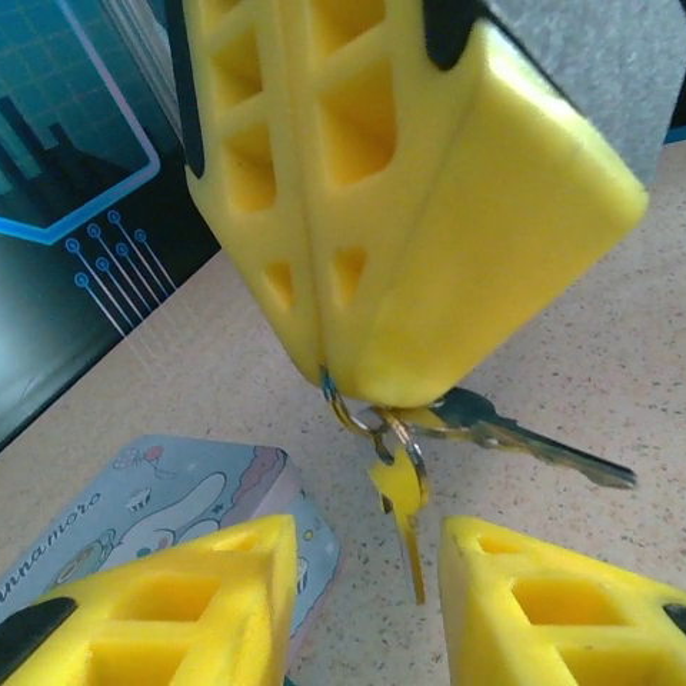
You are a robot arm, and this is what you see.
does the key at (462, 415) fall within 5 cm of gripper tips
Yes
